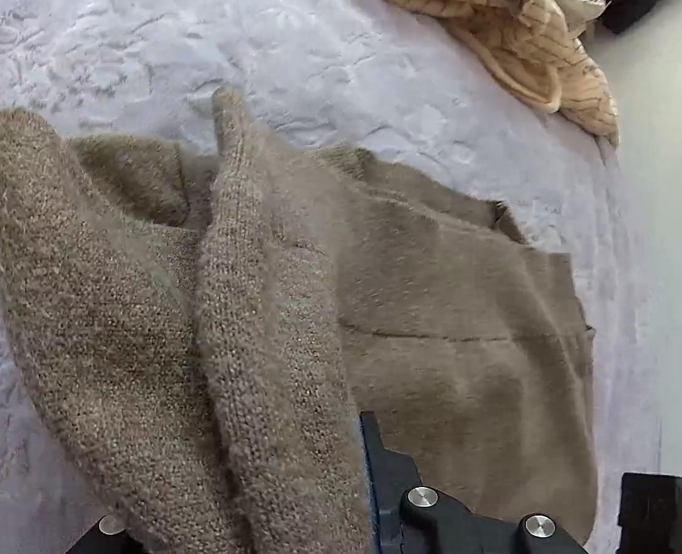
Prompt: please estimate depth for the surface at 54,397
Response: 5 centimeters

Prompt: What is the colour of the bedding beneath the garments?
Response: The bedding is a pale lilac colour.

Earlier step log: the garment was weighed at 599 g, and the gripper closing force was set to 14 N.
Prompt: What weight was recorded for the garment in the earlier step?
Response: 599 g

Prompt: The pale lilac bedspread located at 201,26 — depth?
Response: 19 centimeters

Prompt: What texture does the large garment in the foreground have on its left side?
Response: The left side of the garment has a fuzzy, ribbed knit texture.

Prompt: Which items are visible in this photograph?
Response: A brown knitted garment, a cream-coloured fabric item with dark lines, pale bedding and parts of a black gripper are visible.

